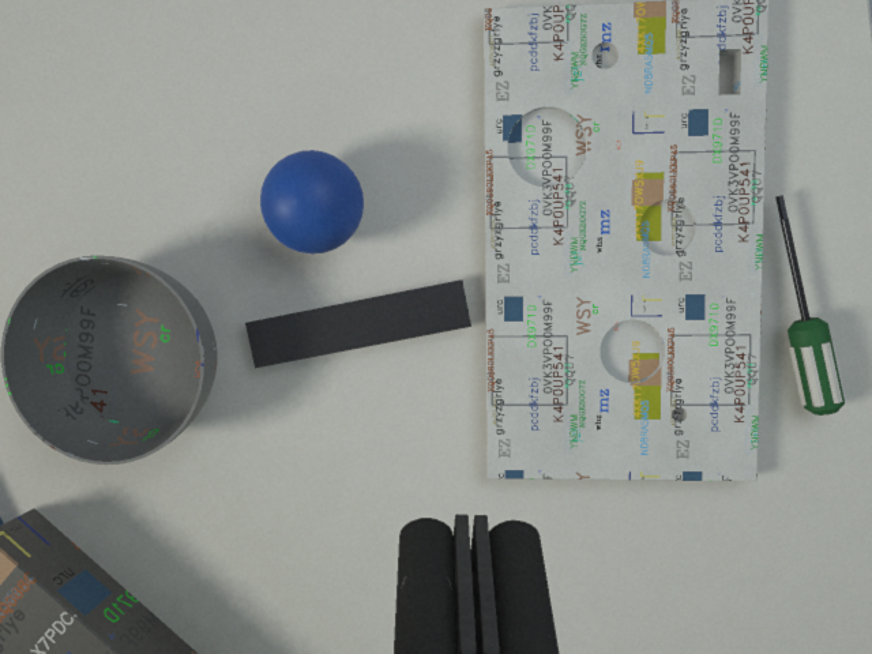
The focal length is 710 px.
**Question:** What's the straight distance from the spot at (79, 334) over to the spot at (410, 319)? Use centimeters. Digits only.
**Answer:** 15.4

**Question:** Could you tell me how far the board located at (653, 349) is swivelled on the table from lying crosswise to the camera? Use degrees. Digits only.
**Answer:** 89

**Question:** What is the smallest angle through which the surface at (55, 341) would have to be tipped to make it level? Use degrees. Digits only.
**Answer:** 68

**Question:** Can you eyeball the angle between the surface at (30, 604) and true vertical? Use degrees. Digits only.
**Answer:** 90

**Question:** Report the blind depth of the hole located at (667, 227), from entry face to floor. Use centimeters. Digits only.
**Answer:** 0.3

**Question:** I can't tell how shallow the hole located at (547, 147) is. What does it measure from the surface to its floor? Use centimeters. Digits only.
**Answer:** 0.4

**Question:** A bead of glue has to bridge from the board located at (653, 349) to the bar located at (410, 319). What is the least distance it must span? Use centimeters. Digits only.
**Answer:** 0.7

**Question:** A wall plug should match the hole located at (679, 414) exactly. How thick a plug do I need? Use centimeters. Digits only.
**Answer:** 0.6

